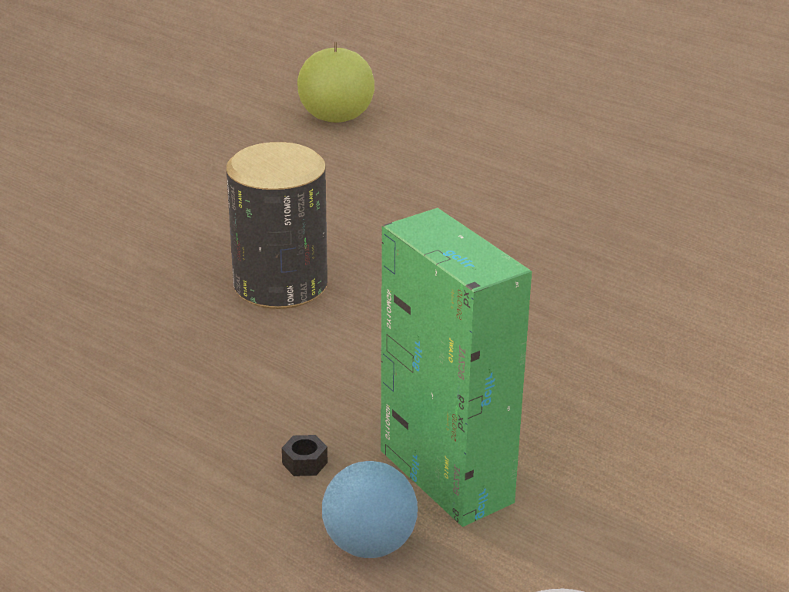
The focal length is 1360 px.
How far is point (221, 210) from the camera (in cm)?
117.8
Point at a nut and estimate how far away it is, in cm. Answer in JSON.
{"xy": [304, 455], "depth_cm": 89.0}
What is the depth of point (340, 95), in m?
1.293
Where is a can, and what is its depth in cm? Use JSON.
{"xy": [277, 224], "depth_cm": 100.0}
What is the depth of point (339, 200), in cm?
119.7
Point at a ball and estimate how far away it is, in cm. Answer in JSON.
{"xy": [369, 509], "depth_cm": 77.5}
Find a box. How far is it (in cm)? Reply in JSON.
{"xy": [452, 362], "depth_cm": 78.3}
